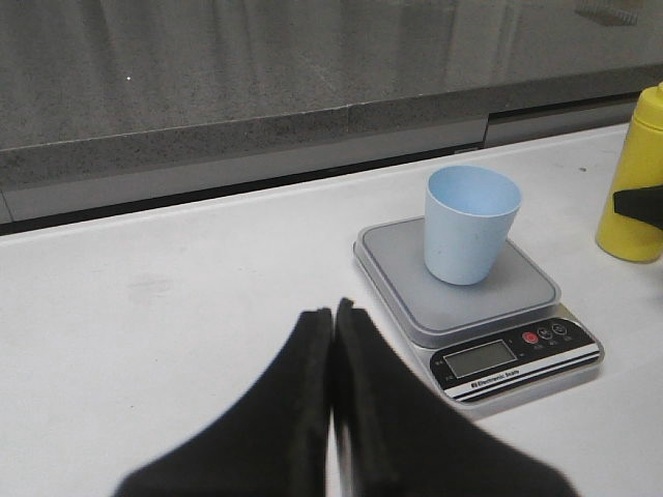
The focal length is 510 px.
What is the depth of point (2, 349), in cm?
41.5
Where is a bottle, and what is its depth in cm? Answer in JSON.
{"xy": [629, 233], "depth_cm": 50.6}
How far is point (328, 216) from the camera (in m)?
0.576
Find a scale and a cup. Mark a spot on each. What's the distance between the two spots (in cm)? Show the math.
Scale: pixel (498, 346), depth ≈ 40.7 cm
Cup: pixel (472, 201), depth ≈ 44.0 cm
Difference across the image ≈ 11.8 cm
Depth difference = 44.0 − 40.7 = 3.3 cm
Total distance = √(difference across the image² + depth difference²) = √(11.8² + 3.3²) = 12.3 cm
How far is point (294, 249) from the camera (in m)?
0.529
